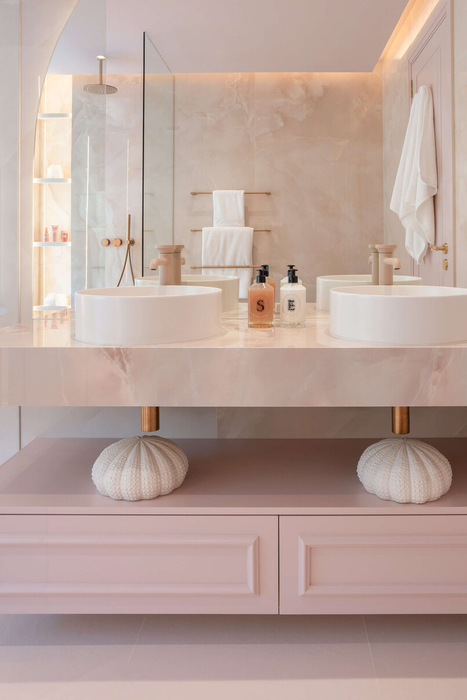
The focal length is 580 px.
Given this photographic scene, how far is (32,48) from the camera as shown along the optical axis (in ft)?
6.87

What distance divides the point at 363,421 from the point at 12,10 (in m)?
2.00

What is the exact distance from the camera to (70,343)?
166 centimetres

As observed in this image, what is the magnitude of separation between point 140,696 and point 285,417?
996 mm

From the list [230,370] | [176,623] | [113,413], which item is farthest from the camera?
[113,413]

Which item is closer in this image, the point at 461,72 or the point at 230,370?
the point at 230,370

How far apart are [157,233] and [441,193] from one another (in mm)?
1035

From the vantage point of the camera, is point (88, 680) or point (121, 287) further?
point (121, 287)

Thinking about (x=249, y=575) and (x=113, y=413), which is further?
(x=113, y=413)

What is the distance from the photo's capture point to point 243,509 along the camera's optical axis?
5.36 ft

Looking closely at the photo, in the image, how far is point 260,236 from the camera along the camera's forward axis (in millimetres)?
2018

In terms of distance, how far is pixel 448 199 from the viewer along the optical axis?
2.01 m

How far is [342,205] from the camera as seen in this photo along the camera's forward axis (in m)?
1.99

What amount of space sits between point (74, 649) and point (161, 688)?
314 mm

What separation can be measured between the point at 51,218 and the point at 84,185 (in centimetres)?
18

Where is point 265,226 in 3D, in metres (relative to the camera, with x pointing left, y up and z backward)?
(-0.11, 0.44, -2.01)

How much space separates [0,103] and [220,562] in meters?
1.76

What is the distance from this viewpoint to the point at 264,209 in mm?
2001

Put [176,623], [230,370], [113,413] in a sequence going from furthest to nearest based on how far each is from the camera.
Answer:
[113,413], [176,623], [230,370]

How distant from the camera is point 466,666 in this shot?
158cm

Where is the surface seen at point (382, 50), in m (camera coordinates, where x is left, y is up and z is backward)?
(-0.52, 1.05, -1.90)

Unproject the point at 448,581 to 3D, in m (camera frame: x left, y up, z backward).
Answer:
(-0.58, -0.62, -1.60)

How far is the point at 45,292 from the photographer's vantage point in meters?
2.22
